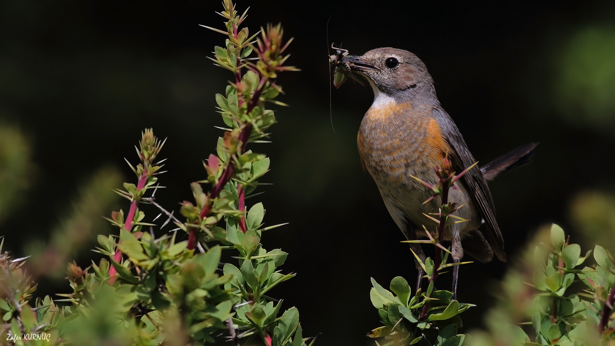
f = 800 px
Question: how far is the red plant stem at pixel (x=229, y=167) from the branch at pixel (x=128, y=223) in real life
I need it in centimeters. Round it.
Answer: 7 cm

Question: distance camera the red plant stem at pixel (x=229, y=167)
I need it in centimeters. Round it.
Answer: 37 cm

